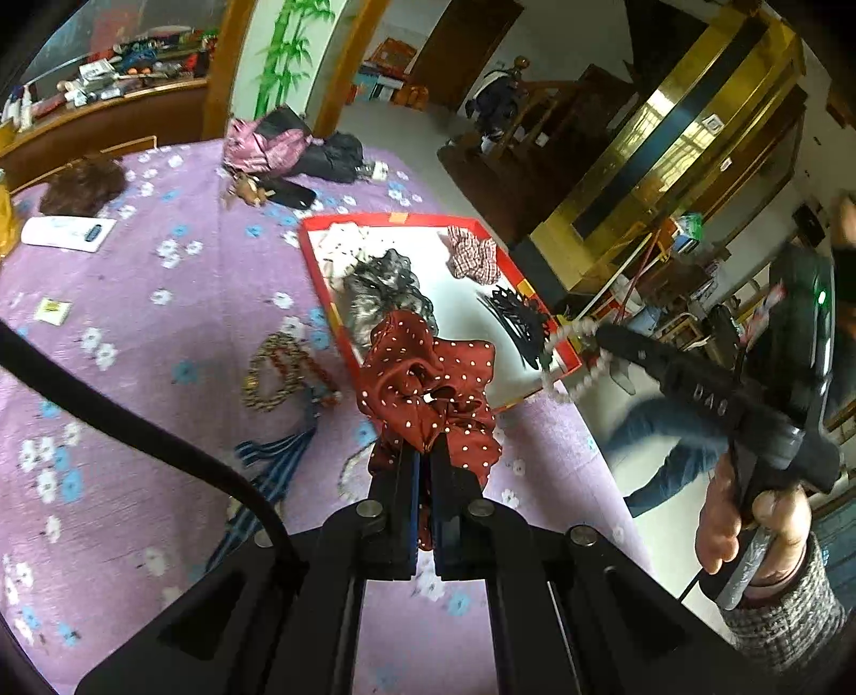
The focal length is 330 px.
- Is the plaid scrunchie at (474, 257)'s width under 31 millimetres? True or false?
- false
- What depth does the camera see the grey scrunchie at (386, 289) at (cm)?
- ~26.9 centimetres
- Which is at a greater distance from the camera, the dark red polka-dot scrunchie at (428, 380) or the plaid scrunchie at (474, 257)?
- the plaid scrunchie
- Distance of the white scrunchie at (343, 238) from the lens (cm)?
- ~31.5 centimetres
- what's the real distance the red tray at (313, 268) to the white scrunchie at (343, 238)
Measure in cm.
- ~4.3 centimetres
